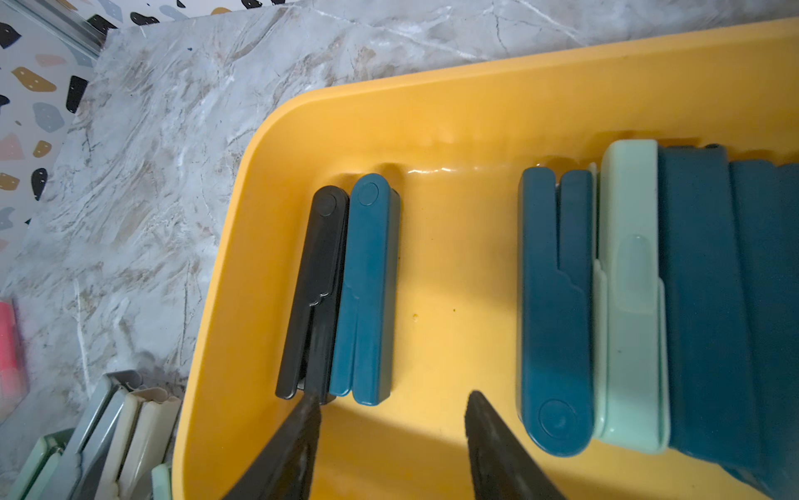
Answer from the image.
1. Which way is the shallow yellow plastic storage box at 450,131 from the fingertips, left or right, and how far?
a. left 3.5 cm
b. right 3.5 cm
b
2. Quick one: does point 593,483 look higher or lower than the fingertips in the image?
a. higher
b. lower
b
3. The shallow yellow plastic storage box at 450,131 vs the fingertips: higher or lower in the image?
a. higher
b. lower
a
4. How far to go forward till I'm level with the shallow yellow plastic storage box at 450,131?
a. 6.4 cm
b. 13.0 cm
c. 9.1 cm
b
